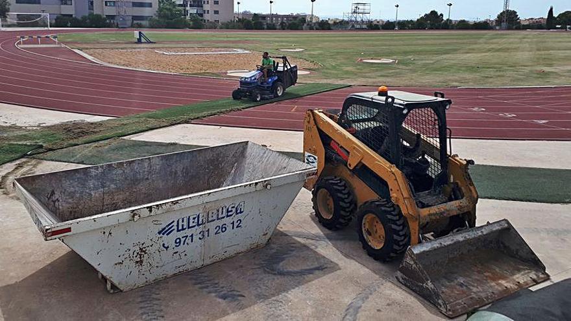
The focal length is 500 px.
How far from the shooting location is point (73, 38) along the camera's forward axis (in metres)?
48.3

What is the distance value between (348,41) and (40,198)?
51275 mm

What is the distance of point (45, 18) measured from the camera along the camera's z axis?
243 feet

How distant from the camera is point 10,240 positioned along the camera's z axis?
696cm

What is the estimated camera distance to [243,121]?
1528 centimetres

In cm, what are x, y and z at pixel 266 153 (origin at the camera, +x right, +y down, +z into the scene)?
(-30, -11, 796)

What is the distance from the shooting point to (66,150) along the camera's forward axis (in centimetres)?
1151

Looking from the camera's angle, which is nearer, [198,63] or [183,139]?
[183,139]

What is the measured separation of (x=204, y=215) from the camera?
598 cm

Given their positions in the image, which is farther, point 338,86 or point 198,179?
point 338,86

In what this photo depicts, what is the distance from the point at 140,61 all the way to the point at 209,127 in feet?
62.1

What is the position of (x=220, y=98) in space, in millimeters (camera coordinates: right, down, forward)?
(-2495, -2382, 19328)

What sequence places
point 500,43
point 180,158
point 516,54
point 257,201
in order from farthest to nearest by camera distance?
point 500,43, point 516,54, point 180,158, point 257,201

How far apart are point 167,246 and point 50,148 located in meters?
7.06

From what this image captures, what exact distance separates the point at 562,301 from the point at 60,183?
19.9 ft

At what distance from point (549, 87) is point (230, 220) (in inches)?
860

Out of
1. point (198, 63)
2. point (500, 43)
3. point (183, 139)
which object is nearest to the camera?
point (183, 139)

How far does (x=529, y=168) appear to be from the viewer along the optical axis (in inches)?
431

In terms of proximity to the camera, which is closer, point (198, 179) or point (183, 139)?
point (198, 179)

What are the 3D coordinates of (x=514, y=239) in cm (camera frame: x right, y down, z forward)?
(294, 102, 642)

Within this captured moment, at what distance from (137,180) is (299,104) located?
452 inches

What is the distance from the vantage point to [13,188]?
8.95 meters

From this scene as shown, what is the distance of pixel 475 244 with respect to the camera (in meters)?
6.35
